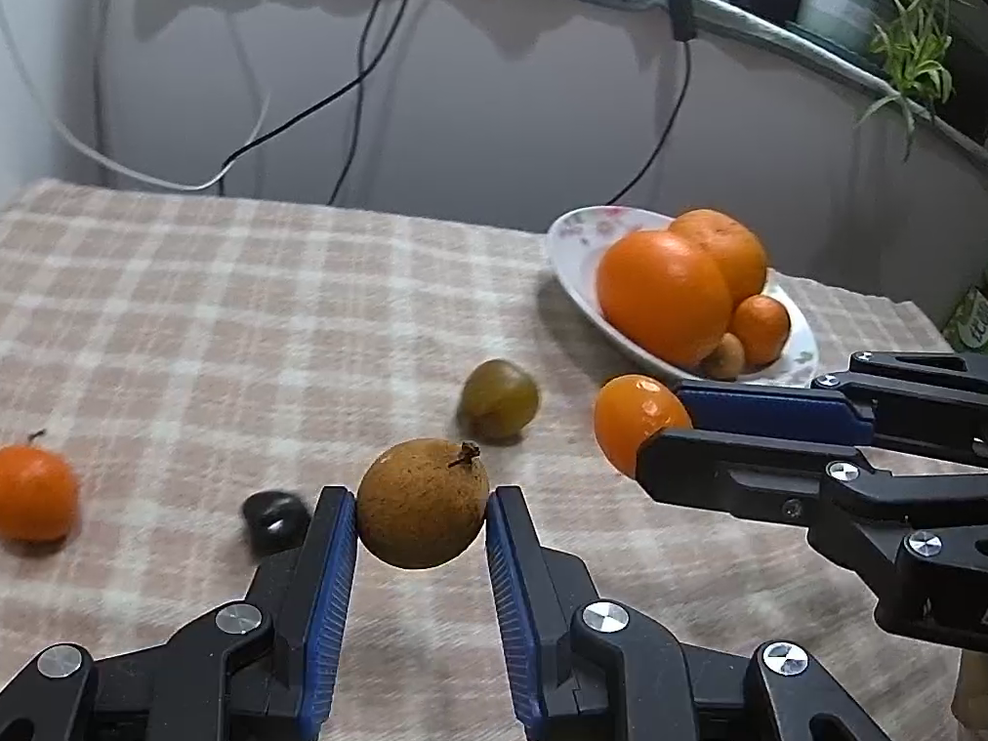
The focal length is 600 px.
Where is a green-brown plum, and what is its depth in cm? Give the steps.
Pixel: (499, 397)
Endpoints: (469, 377), (526, 427)
Span in pixels = √((526 - 469)² + (427 - 377)²) = 76 px
True span ≈ 3.2 cm
Depth = focal length · true span / span in pixels = 600 · 3.2 / 76 = 25.3 cm
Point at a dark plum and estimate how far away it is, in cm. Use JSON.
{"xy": [274, 519], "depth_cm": 18.5}
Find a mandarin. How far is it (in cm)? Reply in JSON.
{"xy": [28, 493], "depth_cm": 15.9}
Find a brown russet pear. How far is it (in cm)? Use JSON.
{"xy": [423, 501], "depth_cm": 11.1}
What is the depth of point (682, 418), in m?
0.141
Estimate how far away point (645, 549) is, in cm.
22.1
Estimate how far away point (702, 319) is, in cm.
27.1
